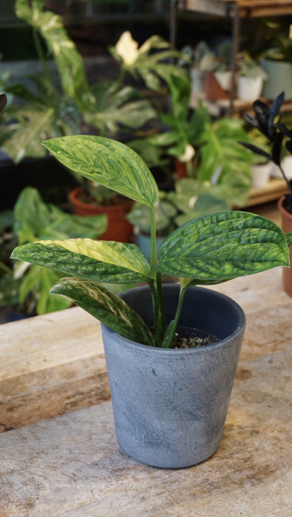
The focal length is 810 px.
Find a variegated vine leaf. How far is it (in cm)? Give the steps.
Pixel: (88, 259)
Endpoints: (14, 250), (149, 267)
Apparent span = √((149 - 14)² + (267 - 250)²) = 136 px
Real span ≈ 11.5 cm
Distance = focal length × real span / apparent span = 810 × 11.5 / 136 = 68.5 cm
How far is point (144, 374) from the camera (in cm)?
70.1
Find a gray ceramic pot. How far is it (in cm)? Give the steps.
Pixel: (174, 380)
Endpoints: (152, 465), (199, 288)
Apparent span = √((199 - 152)² + (465 - 288)²) = 183 px
Real span ≈ 16.4 cm
Distance = focal length × real span / apparent span = 810 × 16.4 / 183 = 72.6 cm
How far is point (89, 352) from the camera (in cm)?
92.2
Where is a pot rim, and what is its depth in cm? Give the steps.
Pixel: (184, 350)
Endpoints: (109, 333), (245, 321)
Apparent span = √((245 - 109)² + (333 - 321)²) = 137 px
Real span ≈ 11.7 cm
Distance = focal length × real span / apparent span = 810 × 11.7 / 137 = 69.2 cm
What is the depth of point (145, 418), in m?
0.733
